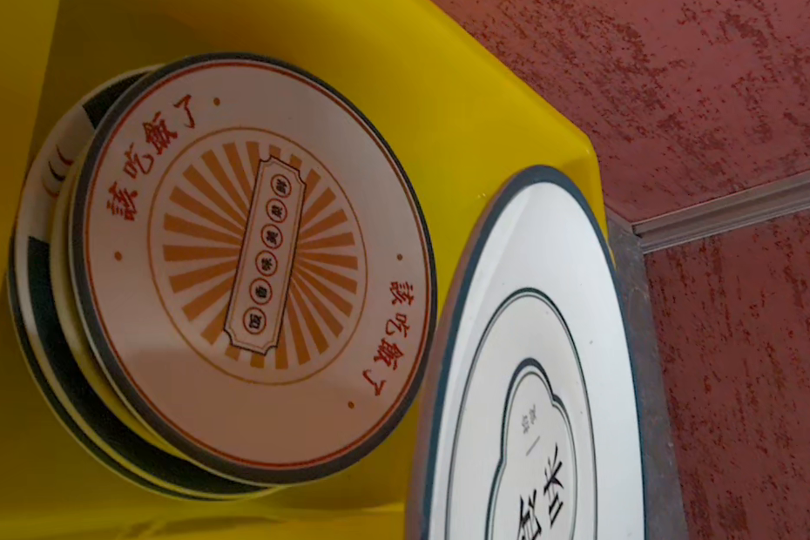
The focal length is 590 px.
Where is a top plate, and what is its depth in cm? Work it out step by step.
Position in the image: (252, 262)
Endpoints: (190, 59), (314, 477)
Apparent size = sqrt((314 - 190)^2 + (477 - 59)^2) = 436 px
Physical size ≈ 17.3 cm
Distance = focal length * physical size / apparent size = 590 * 17.3 / 436 = 23.4 cm
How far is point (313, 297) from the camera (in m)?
0.276
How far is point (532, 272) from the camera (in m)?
0.176
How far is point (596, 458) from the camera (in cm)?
21.2
